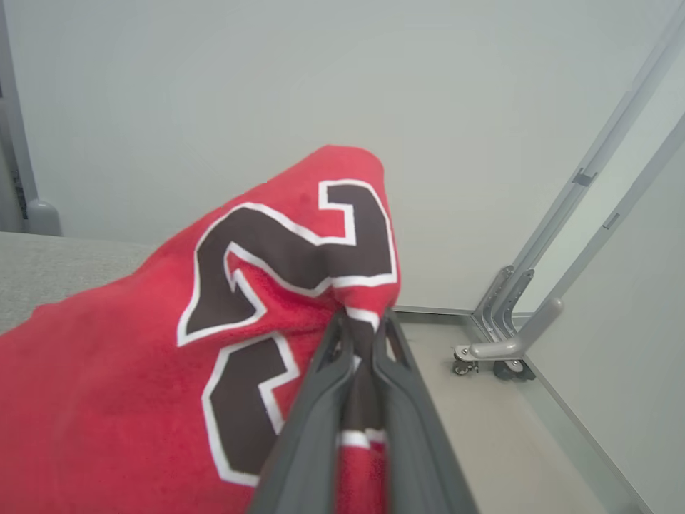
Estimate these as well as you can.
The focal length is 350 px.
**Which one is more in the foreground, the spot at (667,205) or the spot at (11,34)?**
spot at (11,34)

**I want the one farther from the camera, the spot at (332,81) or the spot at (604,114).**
spot at (604,114)

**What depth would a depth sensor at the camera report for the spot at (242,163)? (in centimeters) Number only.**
59.2

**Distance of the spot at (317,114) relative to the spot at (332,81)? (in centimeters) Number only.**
5.2

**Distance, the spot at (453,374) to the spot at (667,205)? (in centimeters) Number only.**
47.5

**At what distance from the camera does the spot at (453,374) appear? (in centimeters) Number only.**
72.0

